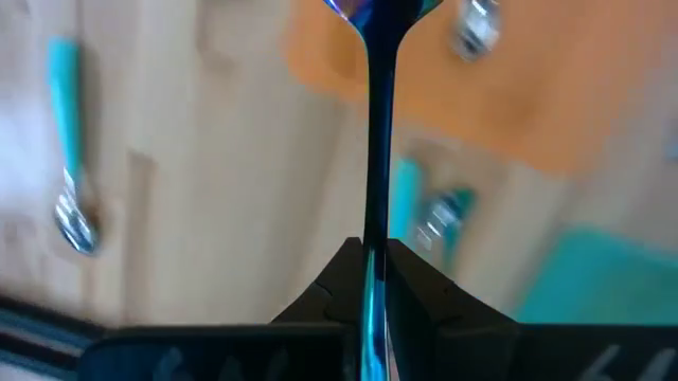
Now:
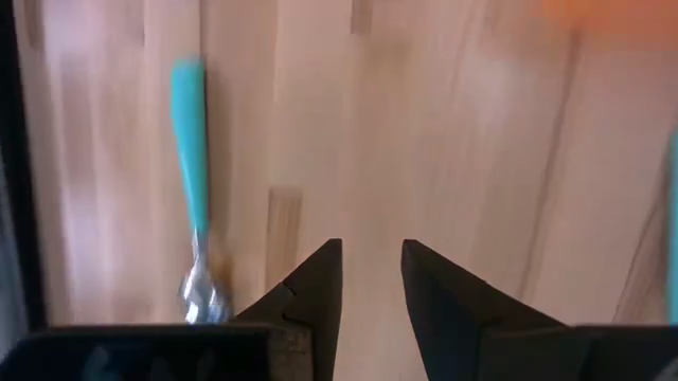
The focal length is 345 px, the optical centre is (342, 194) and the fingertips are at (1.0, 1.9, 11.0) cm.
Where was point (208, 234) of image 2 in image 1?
[80, 176]
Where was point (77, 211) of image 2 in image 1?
out of view
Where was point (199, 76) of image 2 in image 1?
[75, 49]
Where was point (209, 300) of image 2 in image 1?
[81, 227]
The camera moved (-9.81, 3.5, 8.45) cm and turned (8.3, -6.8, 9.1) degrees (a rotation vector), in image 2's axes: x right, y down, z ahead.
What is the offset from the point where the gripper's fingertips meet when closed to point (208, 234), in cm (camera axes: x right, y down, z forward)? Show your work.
Match in image 1: (80, 176)
Lens distortion: small
Corrected for the turn = (80, 176) rotated by (-8.3, 6.8, -9.1) degrees = (141, 261)
Disparity in x = 141 − 208 = -67 px
Pixels from centre = 141 − 342 = -201 px
Depth = (focal length × move right − pixels from centre × move ahead) ÷ disparity = (345 × (-9.81) − (-201) × 8.45) ÷ (-67) = (-3384.45 − (-1698.45)) ÷ (-67) = -1686 ÷ (-67) = 25.2 cm
Right of the camera = (x − centre x) × depth ÷ focal length = (208 − 342) × 25.2 ÷ 345 = -9.8 cm
Down from the camera = (y − centre y) × depth ÷ focal length = (234 − 194) × 25.2 ÷ 345 = 2.9 cm
Offset = (right, down, depth) − fingertips = (-9.8, 2.9, 25.2) − (1.0, 1.9, 11.0) = (-10.8, 1.0, 14.2) cm
Between the fingers? no
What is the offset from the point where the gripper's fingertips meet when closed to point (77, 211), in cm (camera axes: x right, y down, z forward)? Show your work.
Match in image 1: out of view, so can't triangulate
Depth by eye ≈ 25.8 cm
Right of the camera ≈ -20.1 cm
Down from the camera ≈ 1.3 cm
Offset = (right, down, depth) − fingertips = (-20.1, 1.3, 25.8) − (1.0, 1.9, 11.0) = (-21.1, -0.6, 14.8) cm
Between the fingers? no
